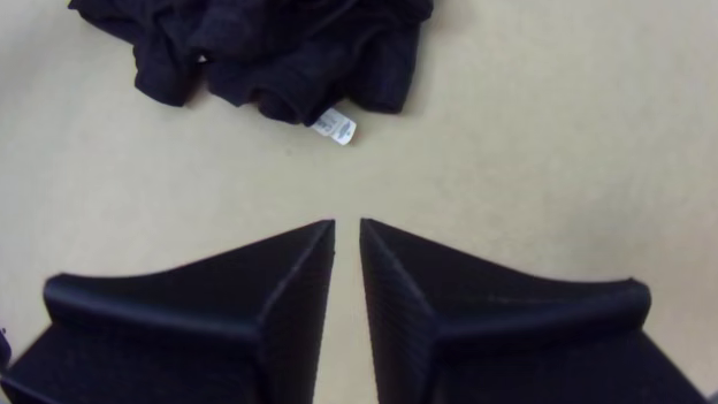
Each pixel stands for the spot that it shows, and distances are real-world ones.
distance the spot at (633,84) and the spot at (343,127)
Answer: roughly 222 millimetres
distance the spot at (498,58) and the spot at (495,86)
Answer: roughly 22 millimetres
distance the spot at (85,135) and the spot at (555,169)
Answer: roughly 369 millimetres
I want to know how far the spot at (498,58) is from the camera.
Answer: roughly 250 millimetres
